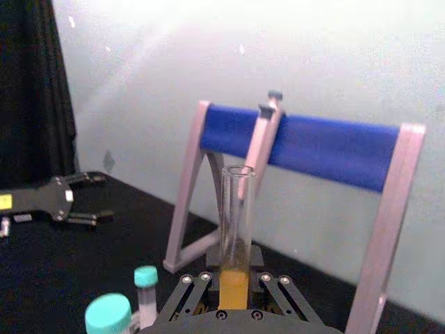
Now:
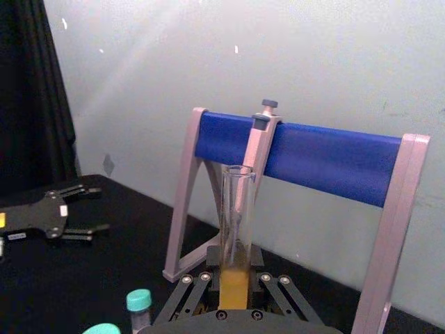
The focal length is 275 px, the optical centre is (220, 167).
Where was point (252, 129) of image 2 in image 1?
[258, 120]
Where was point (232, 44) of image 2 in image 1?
[236, 43]
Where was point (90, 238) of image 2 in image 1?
[94, 223]
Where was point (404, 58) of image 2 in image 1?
[402, 57]
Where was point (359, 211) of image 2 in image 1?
[357, 205]
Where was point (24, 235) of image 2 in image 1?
[30, 217]
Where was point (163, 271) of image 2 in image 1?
[164, 261]
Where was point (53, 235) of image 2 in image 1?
[59, 218]
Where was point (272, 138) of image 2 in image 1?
[276, 129]
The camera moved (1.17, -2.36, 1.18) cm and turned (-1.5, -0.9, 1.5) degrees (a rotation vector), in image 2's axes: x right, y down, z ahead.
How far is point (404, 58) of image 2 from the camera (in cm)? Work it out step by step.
Same point in image 1: (402, 57)
Lens distortion: small
With the camera's turn undone = (402, 57) rotated by (1.5, 0.9, -1.5) degrees = (407, 42)
Shift in y = 42 - 58 = -16 px
Pixels from centre = 42 - 167 = -125 px
Depth = (focal length * move down - pixels from centre * move ahead) / shift = (275 * (-2.36) - (-125) * 1.18) / (-16) = (-649 - (-147.5)) / (-16) = -501.5 / (-16) = 31.3 cm
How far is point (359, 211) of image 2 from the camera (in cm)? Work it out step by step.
Same point in image 1: (357, 205)
Lens distortion: small
With the camera's turn undone = (357, 205) rotated by (1.5, 0.9, -1.5) degrees = (363, 194)
Shift in y = 194 - 211 = -17 px
Pixels from centre = 194 - 167 = 27 px
Depth = (focal length * move down - pixels from centre * move ahead) / shift = (275 * (-2.36) - 27 * 1.18) / (-17) = (-649 - 31.86) / (-17) = -680.86 / (-17) = 40.1 cm
